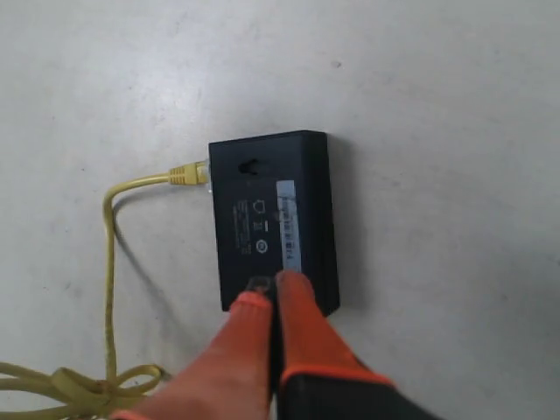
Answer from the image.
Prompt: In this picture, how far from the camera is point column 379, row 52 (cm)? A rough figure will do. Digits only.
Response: 18

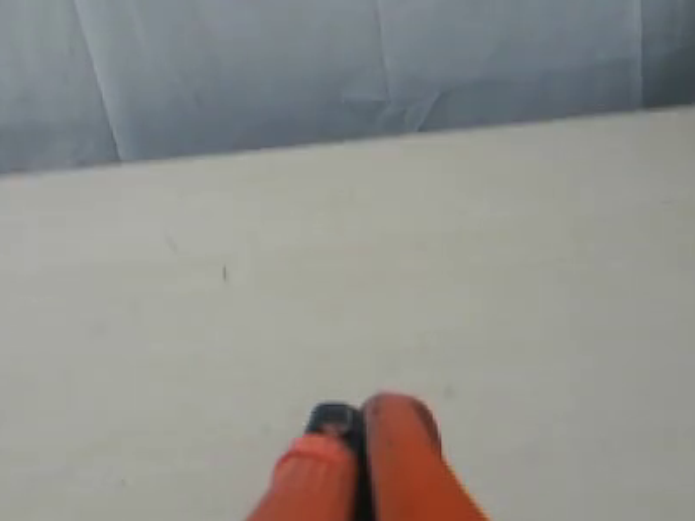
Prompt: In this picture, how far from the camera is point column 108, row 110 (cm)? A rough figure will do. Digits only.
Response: 75

